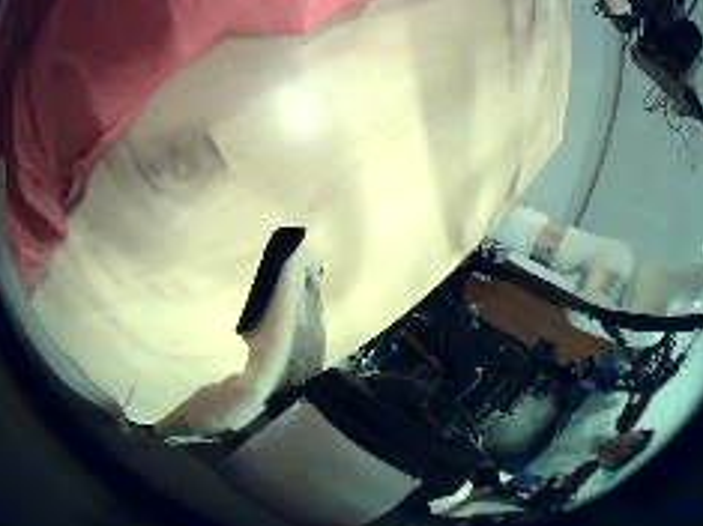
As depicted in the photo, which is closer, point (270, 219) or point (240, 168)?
point (240, 168)

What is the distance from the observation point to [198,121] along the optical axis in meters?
0.082

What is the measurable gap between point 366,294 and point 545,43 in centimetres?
45.3

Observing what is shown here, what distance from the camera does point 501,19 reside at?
0.320 feet

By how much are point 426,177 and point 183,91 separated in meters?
0.187

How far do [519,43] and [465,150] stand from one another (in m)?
0.164

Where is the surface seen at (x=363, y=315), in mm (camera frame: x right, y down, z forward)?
(13, 61, 280)

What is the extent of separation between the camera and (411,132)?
0.143m

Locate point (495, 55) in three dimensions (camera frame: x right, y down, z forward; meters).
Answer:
(0.144, -0.186, 0.126)

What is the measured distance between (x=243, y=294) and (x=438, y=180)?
0.190 meters

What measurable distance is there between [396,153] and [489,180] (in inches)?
7.34

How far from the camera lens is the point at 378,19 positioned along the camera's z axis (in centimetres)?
7.4

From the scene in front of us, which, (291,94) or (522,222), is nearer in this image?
(291,94)

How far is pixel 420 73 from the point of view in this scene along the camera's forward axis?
0.111 meters

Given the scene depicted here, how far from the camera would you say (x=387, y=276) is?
251mm

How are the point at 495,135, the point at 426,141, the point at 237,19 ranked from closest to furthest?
the point at 237,19 < the point at 426,141 < the point at 495,135

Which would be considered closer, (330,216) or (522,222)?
(330,216)

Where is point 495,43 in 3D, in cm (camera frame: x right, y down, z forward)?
(14.2, -19.4, 11.6)

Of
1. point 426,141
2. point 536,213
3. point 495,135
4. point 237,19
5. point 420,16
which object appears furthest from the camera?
point 536,213

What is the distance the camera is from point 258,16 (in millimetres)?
46

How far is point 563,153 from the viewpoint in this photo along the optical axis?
0.729 m

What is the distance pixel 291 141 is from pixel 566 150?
50.11 inches

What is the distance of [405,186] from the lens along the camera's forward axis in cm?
17.7
